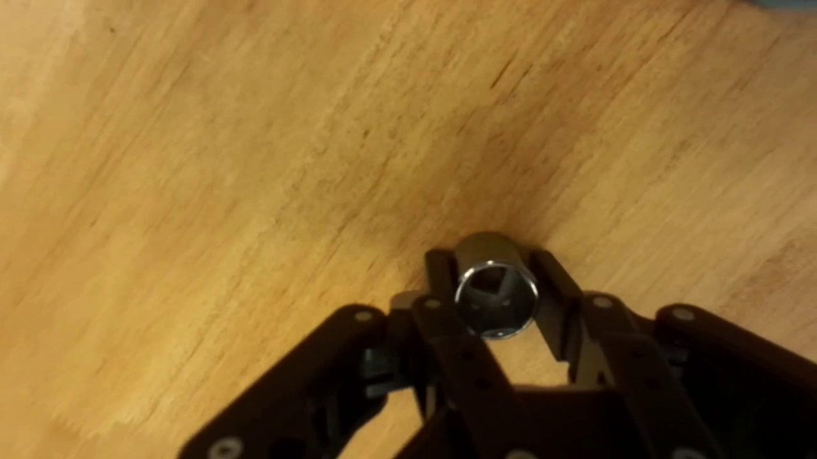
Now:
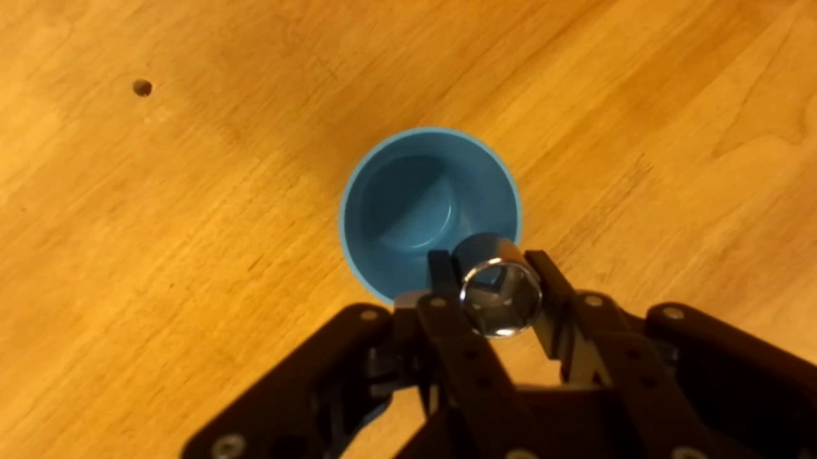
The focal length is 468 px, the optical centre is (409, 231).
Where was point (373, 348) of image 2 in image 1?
on the gripper
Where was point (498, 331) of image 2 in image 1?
moved
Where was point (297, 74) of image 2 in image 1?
out of view
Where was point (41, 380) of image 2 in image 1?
[191, 315]
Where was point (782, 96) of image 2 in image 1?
out of view
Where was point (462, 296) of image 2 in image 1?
moved
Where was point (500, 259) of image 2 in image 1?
moved
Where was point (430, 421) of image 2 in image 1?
on the gripper
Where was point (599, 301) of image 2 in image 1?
on the gripper
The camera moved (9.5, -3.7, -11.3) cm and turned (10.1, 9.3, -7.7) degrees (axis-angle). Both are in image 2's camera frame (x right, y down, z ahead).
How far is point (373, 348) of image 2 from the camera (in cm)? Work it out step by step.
Match in image 1: it moves with the camera, so can't triangulate
Depth by eye ≈ 11.0 cm
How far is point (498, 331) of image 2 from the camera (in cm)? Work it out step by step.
Match in image 1: it moved, so can't triangulate
Depth by eye ≈ 15.3 cm
